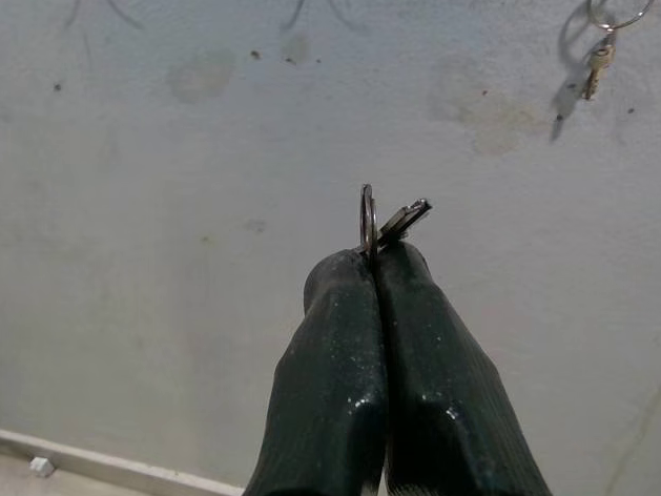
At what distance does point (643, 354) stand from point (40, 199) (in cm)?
74.6

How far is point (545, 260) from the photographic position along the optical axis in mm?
429

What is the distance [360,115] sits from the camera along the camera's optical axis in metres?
0.404

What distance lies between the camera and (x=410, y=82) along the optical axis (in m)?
0.379

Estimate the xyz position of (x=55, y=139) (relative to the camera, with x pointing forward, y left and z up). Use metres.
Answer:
(0.506, 0.332, 0.131)

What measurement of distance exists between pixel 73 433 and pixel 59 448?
7.7 centimetres

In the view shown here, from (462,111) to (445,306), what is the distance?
35.0 centimetres

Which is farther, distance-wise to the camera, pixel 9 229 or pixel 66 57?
pixel 9 229

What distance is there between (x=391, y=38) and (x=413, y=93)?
50mm

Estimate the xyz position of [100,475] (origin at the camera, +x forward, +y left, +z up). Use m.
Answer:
(0.902, 0.487, -0.481)

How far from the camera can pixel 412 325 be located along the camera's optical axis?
0.222 ft

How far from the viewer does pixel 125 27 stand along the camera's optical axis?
41.9 cm

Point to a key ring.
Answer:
(367,219)

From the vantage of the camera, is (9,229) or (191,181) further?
(9,229)

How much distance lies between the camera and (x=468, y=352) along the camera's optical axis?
0.064 meters

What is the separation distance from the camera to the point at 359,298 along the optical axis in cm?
7.2

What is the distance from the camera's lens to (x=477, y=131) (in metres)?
0.386

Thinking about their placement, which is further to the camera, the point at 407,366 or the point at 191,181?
the point at 191,181
